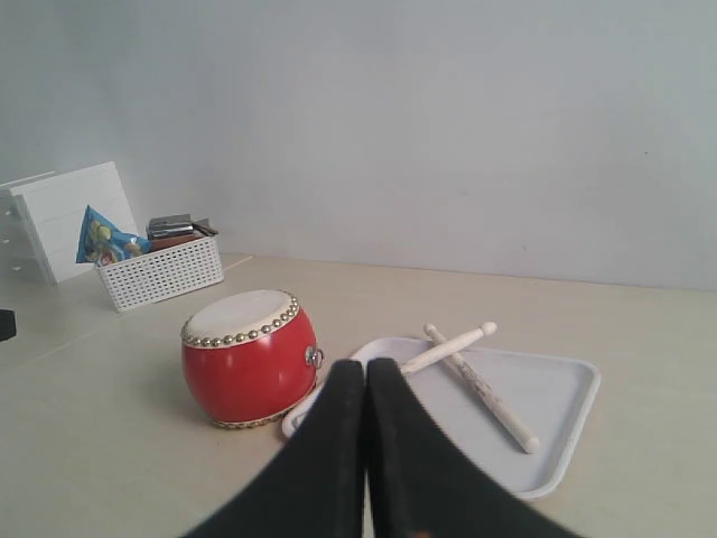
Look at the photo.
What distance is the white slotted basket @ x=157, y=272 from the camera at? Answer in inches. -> 38.3 in
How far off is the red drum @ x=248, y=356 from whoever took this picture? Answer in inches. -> 20.6 in
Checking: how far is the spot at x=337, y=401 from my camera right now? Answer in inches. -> 3.7 in
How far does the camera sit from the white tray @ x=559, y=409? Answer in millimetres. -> 476 mm
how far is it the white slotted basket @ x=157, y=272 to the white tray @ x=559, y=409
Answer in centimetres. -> 72.8 cm
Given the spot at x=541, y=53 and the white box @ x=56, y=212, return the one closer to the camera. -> The spot at x=541, y=53
